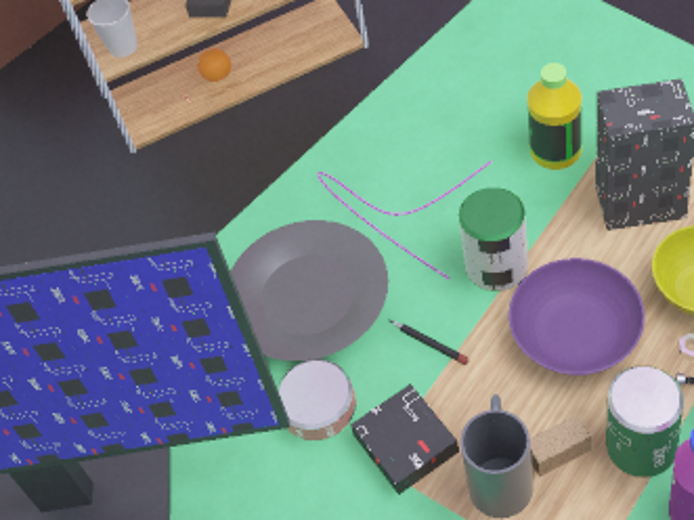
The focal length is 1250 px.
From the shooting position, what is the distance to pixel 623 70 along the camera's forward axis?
5.288ft

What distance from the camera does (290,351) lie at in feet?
4.70

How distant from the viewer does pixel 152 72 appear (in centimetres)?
260.9

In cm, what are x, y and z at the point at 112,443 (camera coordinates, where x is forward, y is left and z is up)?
(124.2, 22.7, -17.7)

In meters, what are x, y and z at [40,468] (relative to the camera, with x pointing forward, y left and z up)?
(1.292, 0.306, -0.208)

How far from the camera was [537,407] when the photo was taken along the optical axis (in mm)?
1361

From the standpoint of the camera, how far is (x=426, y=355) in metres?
1.42

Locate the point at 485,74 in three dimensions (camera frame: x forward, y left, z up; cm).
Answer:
(164.3, -18.5, 24.7)

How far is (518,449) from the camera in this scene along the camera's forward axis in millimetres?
1293

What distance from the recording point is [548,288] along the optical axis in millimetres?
1425

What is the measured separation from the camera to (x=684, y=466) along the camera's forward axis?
45.83 inches

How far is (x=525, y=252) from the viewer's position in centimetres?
142.0
